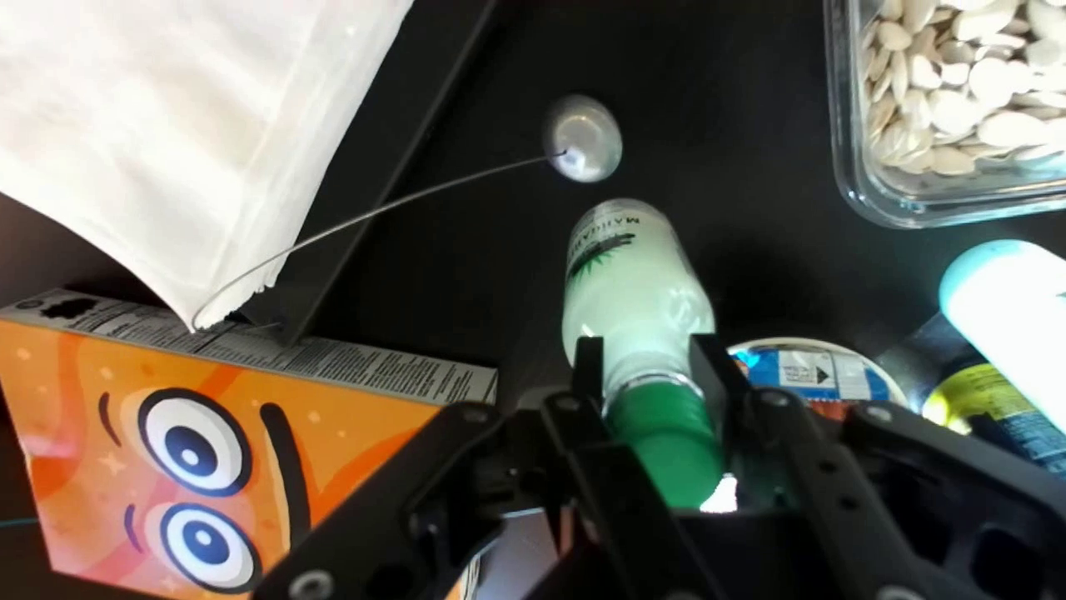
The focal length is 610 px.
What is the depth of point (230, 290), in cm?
26.2
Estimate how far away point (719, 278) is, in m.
0.31
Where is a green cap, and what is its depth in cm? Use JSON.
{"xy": [656, 415], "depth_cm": 13.5}
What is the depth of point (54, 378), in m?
0.35
